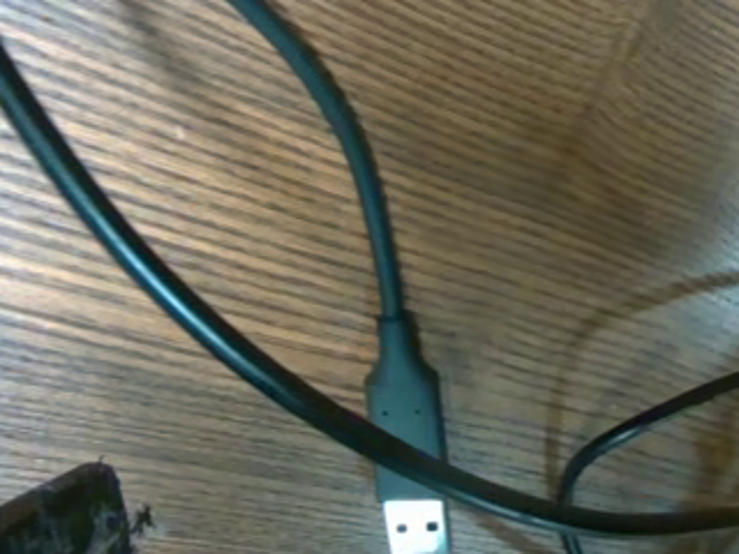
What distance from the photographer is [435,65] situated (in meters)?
0.128

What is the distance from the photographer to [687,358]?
0.531 feet

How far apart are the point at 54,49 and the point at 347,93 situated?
1.72 inches

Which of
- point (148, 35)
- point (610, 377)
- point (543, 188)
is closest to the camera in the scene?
point (148, 35)

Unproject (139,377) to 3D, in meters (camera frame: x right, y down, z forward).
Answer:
(-0.040, 0.018, 0.141)

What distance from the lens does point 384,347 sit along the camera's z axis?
0.464 ft

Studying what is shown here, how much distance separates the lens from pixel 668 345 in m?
0.159

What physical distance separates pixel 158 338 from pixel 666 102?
103mm

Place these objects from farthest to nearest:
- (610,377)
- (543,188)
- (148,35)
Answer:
(610,377), (543,188), (148,35)

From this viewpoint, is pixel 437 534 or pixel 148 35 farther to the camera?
pixel 437 534

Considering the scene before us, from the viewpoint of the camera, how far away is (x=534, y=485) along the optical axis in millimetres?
168

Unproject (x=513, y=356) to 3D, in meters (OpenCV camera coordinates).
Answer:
(0.030, 0.016, 0.153)

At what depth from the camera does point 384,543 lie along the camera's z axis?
16.6 centimetres

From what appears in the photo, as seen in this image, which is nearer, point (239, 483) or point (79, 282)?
point (79, 282)

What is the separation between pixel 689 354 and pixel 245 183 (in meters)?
0.103

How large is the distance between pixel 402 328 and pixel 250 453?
0.039 metres

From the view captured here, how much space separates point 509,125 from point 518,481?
80 millimetres

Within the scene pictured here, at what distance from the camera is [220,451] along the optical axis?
5.88 inches

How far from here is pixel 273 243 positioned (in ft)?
0.444

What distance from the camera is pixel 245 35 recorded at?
0.399ft

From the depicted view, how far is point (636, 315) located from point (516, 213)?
0.038 meters

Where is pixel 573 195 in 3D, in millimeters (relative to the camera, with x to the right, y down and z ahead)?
(40, -16, 141)

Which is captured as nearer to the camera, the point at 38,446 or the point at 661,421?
the point at 38,446
